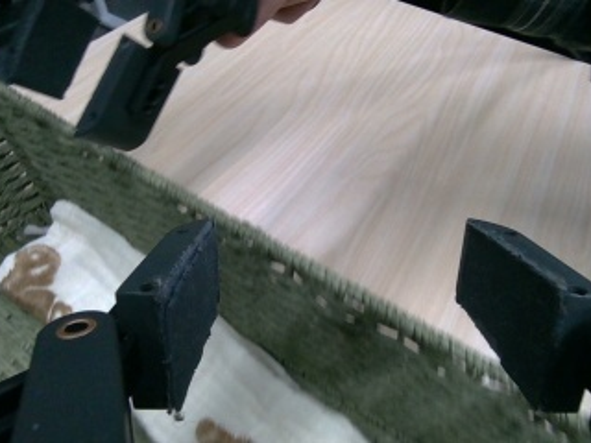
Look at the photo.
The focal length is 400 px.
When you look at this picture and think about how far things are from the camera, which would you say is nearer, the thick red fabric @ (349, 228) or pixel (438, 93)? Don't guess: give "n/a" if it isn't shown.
n/a
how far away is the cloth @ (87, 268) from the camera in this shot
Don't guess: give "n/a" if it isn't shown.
26.4 cm or so.
